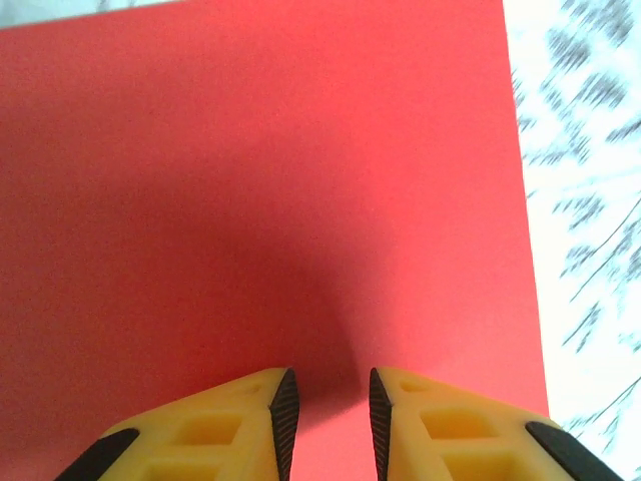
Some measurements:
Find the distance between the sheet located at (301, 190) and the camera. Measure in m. It's 0.084 meters away.
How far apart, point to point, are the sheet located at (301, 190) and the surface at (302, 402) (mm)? Around 50 millimeters.
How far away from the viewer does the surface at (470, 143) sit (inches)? Maybe 3.7 inches.
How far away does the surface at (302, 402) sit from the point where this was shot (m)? 0.094 meters.
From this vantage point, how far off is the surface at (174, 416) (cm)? It's about 6.7 centimeters away.
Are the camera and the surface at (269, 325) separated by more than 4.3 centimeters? Yep
